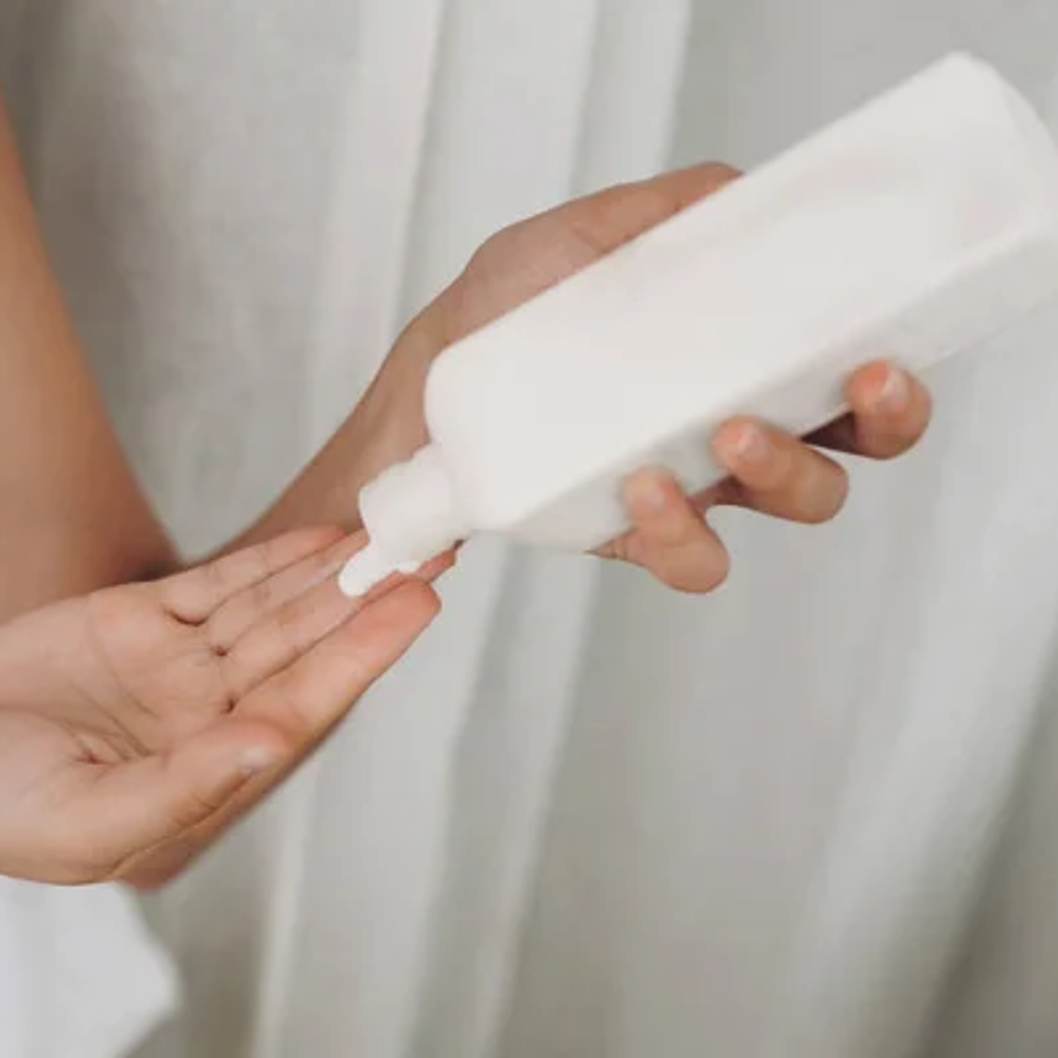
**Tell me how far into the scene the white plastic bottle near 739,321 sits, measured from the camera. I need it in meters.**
0.669 meters from the camera.

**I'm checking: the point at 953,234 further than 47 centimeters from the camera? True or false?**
True

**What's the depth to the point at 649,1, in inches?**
Roughly 34.8 inches from the viewpoint.

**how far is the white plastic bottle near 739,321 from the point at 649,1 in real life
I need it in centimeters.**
Around 25.2 centimeters, point to point.

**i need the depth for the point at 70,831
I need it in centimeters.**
Roughly 76.0 centimeters from the viewpoint.

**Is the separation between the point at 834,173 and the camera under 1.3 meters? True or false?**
True

